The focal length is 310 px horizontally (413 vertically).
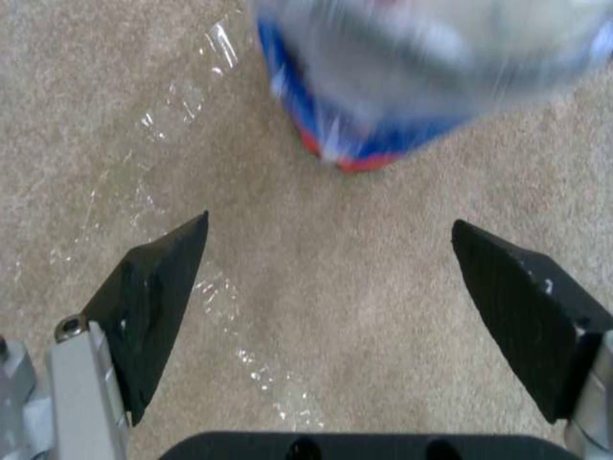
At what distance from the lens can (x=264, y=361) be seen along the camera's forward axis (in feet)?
1.222

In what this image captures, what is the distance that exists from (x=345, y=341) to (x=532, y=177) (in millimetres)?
277

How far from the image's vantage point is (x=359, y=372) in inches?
14.84

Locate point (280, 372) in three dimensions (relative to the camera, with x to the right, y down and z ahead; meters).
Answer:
(-0.030, 0.128, 0.373)

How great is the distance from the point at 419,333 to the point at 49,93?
0.495 meters

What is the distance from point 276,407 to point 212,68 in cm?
31.7

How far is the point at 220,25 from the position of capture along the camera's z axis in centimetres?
37.5

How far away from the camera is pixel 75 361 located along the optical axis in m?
0.075

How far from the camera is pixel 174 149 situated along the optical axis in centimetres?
37.1

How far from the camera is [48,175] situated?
1.200 feet

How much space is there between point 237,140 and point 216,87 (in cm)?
5.4

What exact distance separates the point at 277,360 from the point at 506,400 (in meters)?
0.287

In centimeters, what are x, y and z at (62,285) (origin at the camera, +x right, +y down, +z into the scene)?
(-28.9, 5.0, 36.6)

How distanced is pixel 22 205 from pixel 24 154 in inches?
1.80

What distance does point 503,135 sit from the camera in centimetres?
38.1

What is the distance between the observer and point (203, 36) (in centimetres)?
37.4

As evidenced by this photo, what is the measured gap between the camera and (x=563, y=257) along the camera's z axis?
0.383 metres

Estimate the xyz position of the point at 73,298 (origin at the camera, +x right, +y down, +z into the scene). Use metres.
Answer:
(-0.275, 0.061, 0.366)
